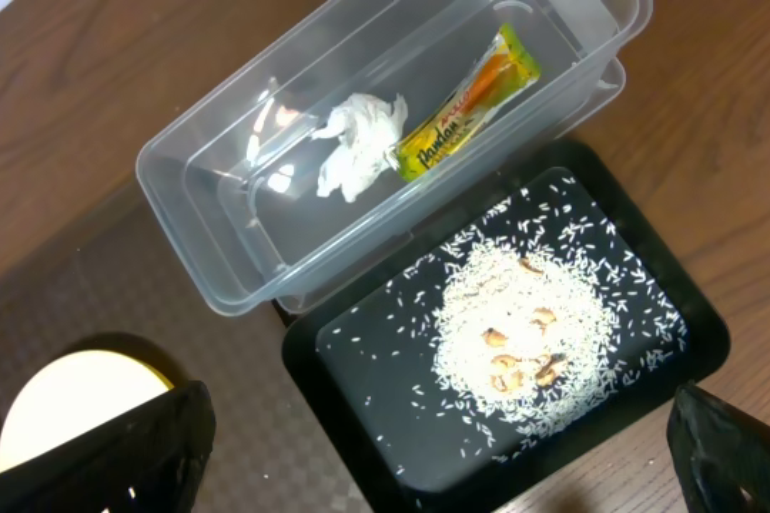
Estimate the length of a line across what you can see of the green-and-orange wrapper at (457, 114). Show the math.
Physical size ≈ 13.3 cm
Edges: (400, 172), (524, 48)
Apparent size = √((524 − 400)² + (172 − 48)²) = 175 px
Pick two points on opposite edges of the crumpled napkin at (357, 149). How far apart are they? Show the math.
Physical size ≈ 7.9 cm
Edges: (356, 196), (360, 93)
Apparent size = √((360 − 356)² + (196 − 93)²) = 103 px
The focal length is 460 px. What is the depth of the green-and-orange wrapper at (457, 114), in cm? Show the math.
Depth = focal length × physical size / apparent size = 460 × 13.3 / 175 = 35.0 cm
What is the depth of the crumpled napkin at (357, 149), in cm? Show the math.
Depth = focal length × physical size / apparent size = 460 × 7.9 / 103 = 35.3 cm
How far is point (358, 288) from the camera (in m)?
0.375
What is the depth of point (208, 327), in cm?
39.6
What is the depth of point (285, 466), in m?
0.375
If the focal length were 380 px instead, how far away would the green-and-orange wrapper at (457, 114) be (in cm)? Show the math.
Depth = focal length × physical size / apparent size = 380 × 13.3 / 175 = 28.9 cm
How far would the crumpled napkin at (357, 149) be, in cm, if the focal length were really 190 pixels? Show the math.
Depth = focal length × physical size / apparent size = 190 × 7.9 / 103 = 14.6 cm
